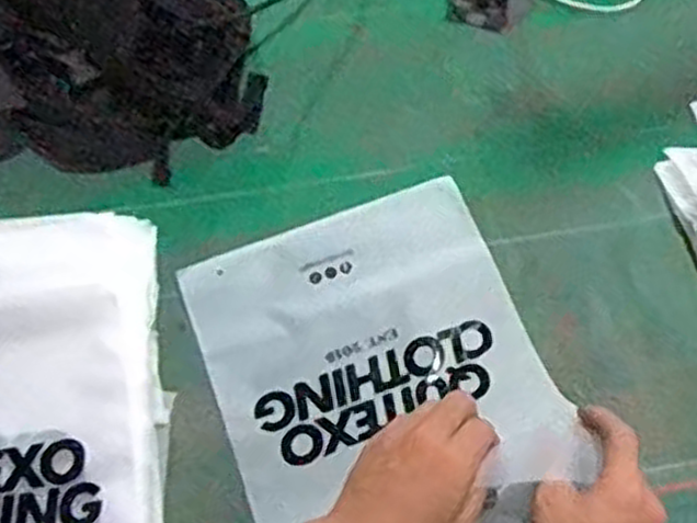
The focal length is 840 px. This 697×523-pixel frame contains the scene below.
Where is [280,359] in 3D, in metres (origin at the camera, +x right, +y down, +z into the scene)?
(-0.054, 0.080, 0.684)

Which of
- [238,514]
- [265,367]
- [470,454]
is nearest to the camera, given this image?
[470,454]

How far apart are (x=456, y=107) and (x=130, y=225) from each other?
30.5 centimetres

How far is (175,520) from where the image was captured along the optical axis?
2.064 ft

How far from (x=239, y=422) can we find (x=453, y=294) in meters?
0.20

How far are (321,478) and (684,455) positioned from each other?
0.919ft

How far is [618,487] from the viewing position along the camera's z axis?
0.48 metres

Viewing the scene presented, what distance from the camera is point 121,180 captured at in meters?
0.77

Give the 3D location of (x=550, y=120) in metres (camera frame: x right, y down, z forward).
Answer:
(0.190, -0.131, 0.784)

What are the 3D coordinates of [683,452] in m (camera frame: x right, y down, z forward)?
(0.259, 0.147, 0.614)

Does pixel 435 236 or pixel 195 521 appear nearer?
pixel 195 521

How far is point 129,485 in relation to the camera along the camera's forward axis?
621 millimetres

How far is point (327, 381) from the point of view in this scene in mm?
673

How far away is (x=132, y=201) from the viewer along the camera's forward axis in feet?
2.50

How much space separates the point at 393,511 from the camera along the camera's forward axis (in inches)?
18.78

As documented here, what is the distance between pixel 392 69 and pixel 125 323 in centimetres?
34.8

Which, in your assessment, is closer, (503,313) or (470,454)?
(470,454)

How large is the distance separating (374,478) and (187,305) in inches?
10.92

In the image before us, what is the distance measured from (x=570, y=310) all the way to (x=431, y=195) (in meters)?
0.16

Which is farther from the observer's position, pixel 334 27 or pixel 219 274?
pixel 334 27

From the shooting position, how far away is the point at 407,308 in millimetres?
695

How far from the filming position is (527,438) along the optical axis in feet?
2.01

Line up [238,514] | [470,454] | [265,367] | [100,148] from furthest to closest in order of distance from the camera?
[100,148]
[265,367]
[238,514]
[470,454]
